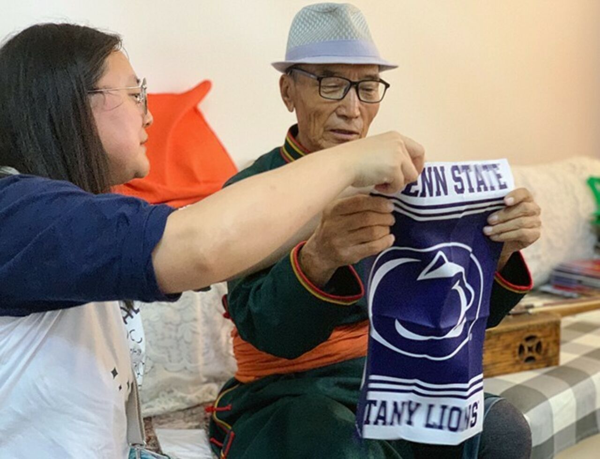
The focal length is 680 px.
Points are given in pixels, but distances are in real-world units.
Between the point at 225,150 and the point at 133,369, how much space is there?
40.1 inches

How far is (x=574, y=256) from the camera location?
9.18 feet

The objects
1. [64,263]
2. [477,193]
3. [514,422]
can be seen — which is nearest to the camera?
[64,263]

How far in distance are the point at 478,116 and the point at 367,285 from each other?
1987 mm

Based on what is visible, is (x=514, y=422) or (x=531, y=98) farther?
(x=531, y=98)

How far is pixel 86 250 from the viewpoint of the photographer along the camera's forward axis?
2.16 ft

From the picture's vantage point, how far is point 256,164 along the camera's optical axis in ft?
4.71

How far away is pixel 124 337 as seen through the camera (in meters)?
1.06

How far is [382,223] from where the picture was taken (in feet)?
3.12

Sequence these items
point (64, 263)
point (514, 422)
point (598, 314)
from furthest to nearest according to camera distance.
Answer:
1. point (598, 314)
2. point (514, 422)
3. point (64, 263)

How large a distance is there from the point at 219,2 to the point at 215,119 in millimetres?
347

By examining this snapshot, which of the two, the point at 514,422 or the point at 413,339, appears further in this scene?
the point at 514,422

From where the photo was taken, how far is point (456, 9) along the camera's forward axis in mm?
2654

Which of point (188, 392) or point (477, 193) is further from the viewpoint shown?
point (188, 392)

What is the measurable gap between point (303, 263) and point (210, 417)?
1.83 ft

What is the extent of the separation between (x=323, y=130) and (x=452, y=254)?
525mm

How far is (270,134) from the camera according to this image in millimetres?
2180

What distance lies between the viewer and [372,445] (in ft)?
3.50

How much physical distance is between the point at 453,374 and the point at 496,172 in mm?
300

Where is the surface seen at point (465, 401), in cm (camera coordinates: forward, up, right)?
(97, -25, 24)

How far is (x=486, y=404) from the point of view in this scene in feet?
3.89

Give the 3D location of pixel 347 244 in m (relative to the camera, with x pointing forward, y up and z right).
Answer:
(0.97, -0.02, 0.07)

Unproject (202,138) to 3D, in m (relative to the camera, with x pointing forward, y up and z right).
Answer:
(1.92, 0.26, -0.28)
